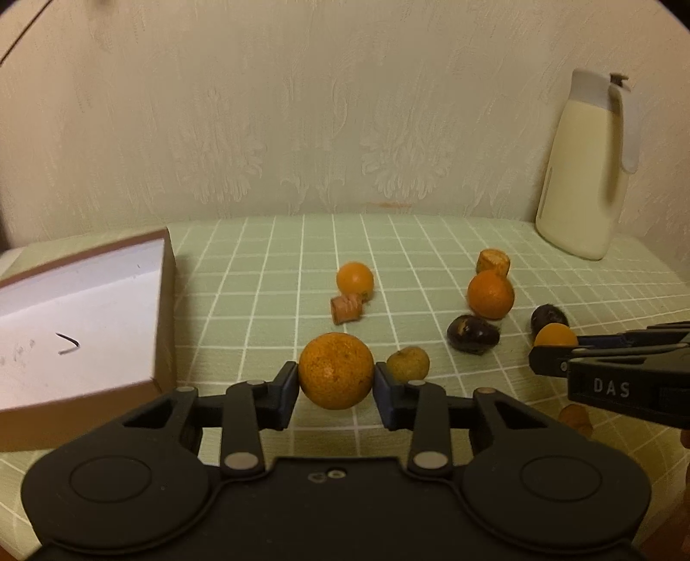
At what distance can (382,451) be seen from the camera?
166 millimetres

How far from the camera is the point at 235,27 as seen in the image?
29.1cm

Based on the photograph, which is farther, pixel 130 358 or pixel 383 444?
pixel 130 358

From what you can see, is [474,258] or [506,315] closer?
[506,315]

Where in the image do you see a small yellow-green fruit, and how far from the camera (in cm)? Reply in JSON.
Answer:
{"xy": [408, 364], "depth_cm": 19.2}

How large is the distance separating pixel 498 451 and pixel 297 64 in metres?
0.437

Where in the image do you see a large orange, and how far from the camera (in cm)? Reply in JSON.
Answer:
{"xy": [337, 370], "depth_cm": 13.3}

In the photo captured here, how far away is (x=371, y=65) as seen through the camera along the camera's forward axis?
0.340 metres

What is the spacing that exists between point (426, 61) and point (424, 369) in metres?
0.390

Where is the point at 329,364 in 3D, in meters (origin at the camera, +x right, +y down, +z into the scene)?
(-0.004, 0.030, 0.134)

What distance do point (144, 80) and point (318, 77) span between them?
246 millimetres

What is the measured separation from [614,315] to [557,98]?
35.0 centimetres

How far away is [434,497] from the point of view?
0.163ft

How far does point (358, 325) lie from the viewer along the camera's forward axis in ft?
0.829

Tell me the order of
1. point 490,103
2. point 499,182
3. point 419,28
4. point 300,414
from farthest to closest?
point 499,182 → point 490,103 → point 419,28 → point 300,414

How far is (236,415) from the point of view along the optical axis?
0.263 ft

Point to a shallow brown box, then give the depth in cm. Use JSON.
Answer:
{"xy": [86, 319], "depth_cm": 24.1}

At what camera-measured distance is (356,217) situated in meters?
0.421

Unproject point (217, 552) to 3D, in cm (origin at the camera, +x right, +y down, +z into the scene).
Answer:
(-1.9, 4.1, 3.5)

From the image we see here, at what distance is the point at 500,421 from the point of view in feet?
0.240
